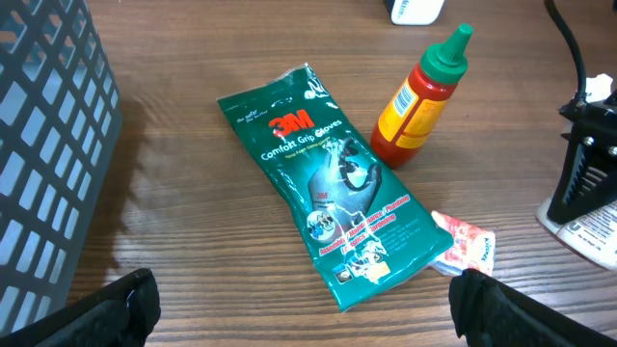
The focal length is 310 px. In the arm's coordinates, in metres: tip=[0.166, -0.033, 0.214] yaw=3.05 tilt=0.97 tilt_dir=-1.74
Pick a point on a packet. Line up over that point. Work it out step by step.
Packet: at (373, 237)
Where the gripper would land: (279, 328)
Error right in the picture ≈ 0.090 m
Error up in the picture ≈ 0.085 m
Picture right, in the arm's axes = (cos(yaw), sin(yaw)) = (cos(3.05), sin(3.05)) = (-0.996, 0.091)
Picture up, in the arm's axes = (-sin(yaw), cos(yaw)) = (-0.091, -0.996)
Move = error right × picture right + error up × picture up = 0.090 × (-0.996, 0.091) + 0.085 × (-0.091, -0.996) = (-0.097, -0.076) m
Goal = tip + move = (0.166, -0.033) + (-0.097, -0.076) = (0.069, -0.109) m
Length of the move = √((-0.097)² + (-0.076)²) = 0.123 m
Lined up already (within 0.02 m)? 0.123 ≥ 0.02, so no
